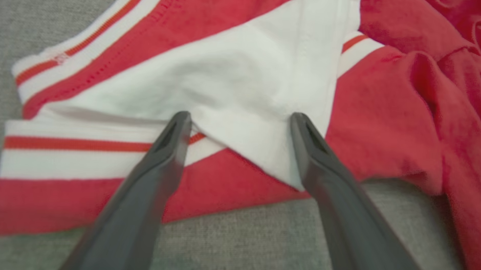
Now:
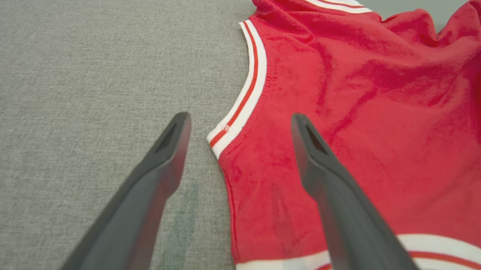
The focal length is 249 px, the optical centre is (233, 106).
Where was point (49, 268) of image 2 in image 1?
out of view
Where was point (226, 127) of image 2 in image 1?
[60, 56]
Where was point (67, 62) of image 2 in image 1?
out of view
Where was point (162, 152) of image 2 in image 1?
on the gripper
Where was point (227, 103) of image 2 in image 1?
[86, 22]
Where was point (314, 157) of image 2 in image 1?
on the gripper
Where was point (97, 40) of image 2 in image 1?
out of view
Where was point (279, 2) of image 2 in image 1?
out of view
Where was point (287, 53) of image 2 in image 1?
out of view
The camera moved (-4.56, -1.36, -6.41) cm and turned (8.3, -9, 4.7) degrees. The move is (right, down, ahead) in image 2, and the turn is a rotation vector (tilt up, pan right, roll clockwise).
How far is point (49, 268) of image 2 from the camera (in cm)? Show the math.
In image 1: out of view, so can't triangulate
Estimated depth ≈ 11.2 cm
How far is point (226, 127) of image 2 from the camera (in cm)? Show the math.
In image 1: (60, 56)
Lens distortion: small
Without the rotation = (60, 56) rotated by (-8.3, 9, -4.7) degrees = (113, 107)
Shift in x = 113 - 226 = -113 px
Pixels from centre = 113 - 233 = -120 px
Depth = (focal length · move right - pixels from centre · move ahead) / shift = (249 · (-4.56) - (-120) · (-6.41)) / (-113) = (-1135.44 - 769.2) / (-113) = -1904.64 / (-113) = 16.9 cm
